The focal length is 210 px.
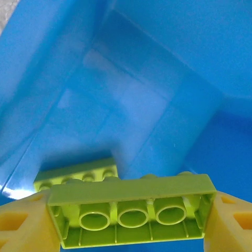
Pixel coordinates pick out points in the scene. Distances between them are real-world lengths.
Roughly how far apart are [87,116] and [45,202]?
100 mm

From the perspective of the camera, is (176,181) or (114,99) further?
(114,99)

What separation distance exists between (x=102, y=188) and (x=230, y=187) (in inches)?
4.04

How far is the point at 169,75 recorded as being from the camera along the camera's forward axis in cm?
17.5

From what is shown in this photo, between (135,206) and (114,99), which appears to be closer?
(135,206)

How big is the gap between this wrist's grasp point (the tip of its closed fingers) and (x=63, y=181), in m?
0.082

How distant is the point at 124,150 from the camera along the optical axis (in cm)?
18.2

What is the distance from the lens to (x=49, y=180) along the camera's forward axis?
0.157 meters

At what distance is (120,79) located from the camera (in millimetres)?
168

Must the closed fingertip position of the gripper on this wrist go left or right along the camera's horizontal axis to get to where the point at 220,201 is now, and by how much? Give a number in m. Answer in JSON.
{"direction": "right", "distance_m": 0.033}

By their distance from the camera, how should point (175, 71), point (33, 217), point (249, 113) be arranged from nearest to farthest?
point (33, 217), point (249, 113), point (175, 71)

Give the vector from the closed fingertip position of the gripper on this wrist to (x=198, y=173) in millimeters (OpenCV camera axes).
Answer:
(59, 5, 78)

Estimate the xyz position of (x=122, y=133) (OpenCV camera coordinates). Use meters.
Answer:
(-0.003, 0.006, 0.178)

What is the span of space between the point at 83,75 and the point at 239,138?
12.9 cm

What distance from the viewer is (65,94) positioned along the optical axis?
0.533 ft

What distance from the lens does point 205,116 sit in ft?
0.619

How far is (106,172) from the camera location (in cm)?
16.4

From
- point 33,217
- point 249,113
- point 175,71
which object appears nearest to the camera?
point 33,217

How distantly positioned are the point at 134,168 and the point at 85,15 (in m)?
0.132

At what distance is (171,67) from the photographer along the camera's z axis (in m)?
0.174

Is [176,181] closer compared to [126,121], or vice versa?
[176,181]

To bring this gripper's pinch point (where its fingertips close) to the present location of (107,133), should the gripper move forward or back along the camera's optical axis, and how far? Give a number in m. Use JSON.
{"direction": "forward", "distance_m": 0.083}

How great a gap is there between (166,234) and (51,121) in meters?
0.121

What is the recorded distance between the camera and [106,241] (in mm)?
81

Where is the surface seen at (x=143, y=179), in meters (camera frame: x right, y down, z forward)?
(0.007, 0.021, 0.081)

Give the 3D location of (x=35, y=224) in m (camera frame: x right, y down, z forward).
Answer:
(-0.028, 0.030, 0.063)

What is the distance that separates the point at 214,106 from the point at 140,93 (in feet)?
0.230
